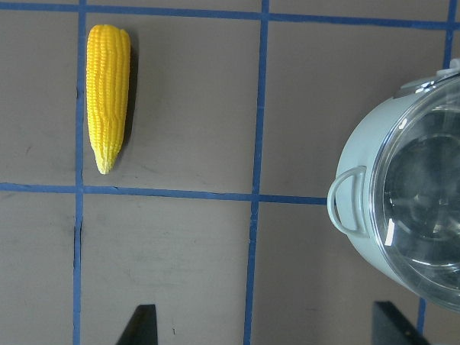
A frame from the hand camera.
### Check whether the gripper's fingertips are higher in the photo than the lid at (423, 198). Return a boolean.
False.

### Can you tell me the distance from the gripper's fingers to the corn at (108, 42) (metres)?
~0.388 metres.

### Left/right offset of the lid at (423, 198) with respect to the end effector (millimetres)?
Right: 219 millimetres.

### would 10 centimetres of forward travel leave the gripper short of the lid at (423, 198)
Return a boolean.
True

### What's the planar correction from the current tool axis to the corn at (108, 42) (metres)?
Left: 0.164 metres; up: 0.200 metres.

